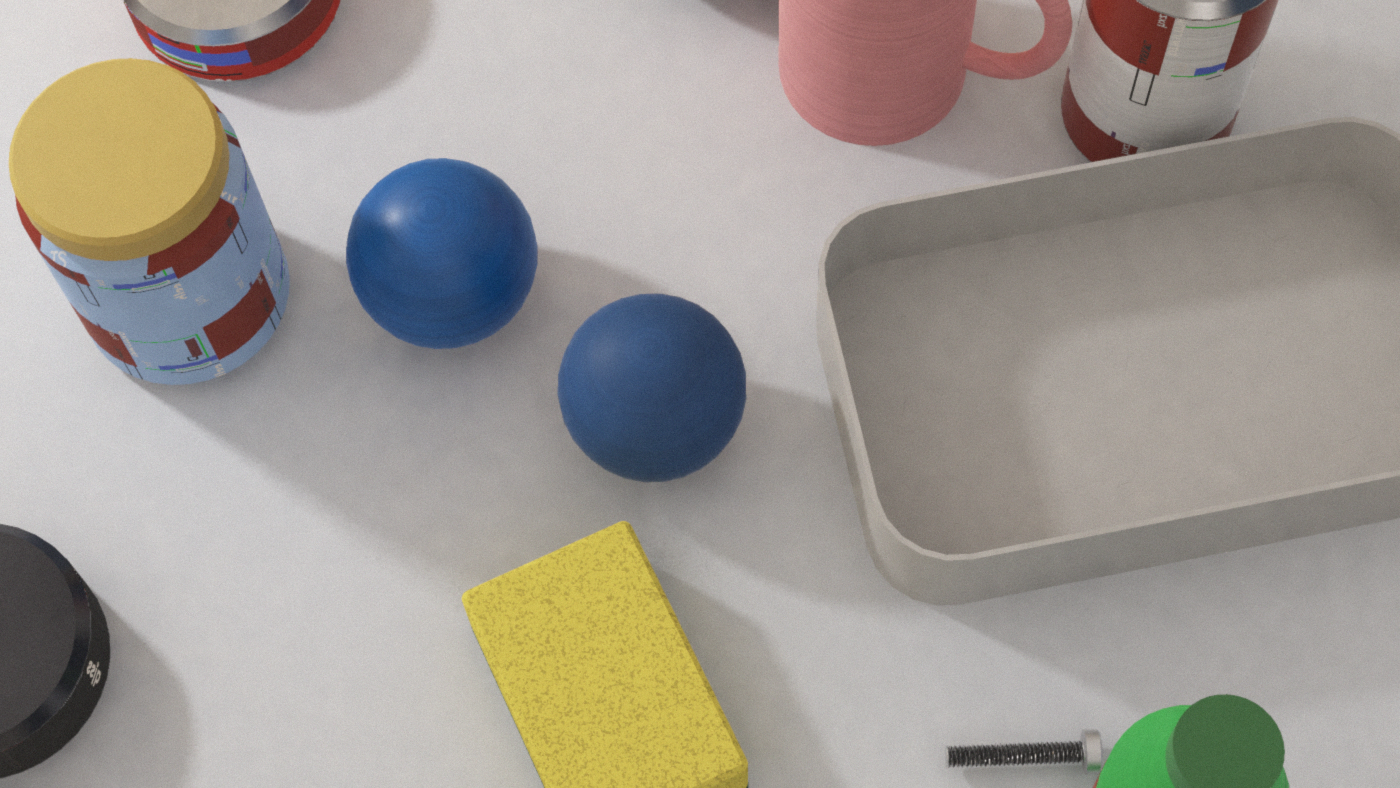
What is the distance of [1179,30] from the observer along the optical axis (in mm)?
801

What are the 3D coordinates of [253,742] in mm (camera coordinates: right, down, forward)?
(-155, 121, 823)

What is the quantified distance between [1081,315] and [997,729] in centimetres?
16.1

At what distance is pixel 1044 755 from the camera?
0.804 meters

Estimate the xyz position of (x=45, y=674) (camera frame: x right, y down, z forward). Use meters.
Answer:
(-0.220, 0.094, 0.798)

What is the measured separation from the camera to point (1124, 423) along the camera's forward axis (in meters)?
0.860

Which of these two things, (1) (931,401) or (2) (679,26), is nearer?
(1) (931,401)

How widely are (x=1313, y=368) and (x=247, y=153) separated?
411mm

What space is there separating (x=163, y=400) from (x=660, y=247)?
19.3 centimetres

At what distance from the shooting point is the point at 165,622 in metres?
0.842

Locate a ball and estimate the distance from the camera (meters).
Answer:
(652, 387), 0.804 meters

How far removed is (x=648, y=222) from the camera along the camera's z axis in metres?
0.901

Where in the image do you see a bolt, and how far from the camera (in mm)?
(1032, 753), 805 mm

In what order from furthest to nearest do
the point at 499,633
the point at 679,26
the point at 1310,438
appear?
1. the point at 679,26
2. the point at 1310,438
3. the point at 499,633

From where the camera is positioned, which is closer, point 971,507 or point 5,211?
point 971,507

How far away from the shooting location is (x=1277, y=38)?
3.042 ft

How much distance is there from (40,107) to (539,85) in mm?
207

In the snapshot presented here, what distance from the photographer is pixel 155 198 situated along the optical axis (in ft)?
2.564

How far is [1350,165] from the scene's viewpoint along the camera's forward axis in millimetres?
884
